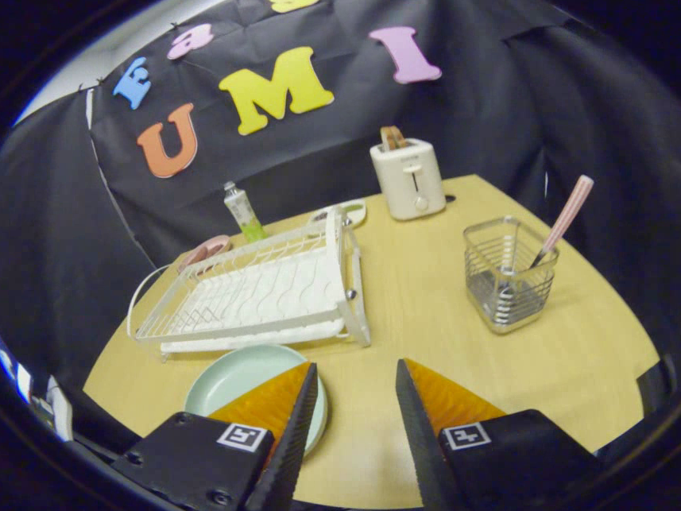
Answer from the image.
From the viewpoint of this photo, the cream toaster at column 409, row 180 is 47.0 centimeters away.
From the viewpoint of this photo, the wooden table at column 447, row 321 is 27.9 centimeters away.
From the viewpoint of this photo, the white dish rack at column 257, row 290 is 44.9 centimeters away.
From the viewpoint of this photo, the pale green plate at column 237, row 373 is 28.7 centimeters away.
From the viewpoint of this photo, the green-and-white tube at column 242, row 212 is 63.4 centimeters away.
From the viewpoint of this photo, the pink-handled spoon at column 565, row 218 is 16.9 centimeters away.
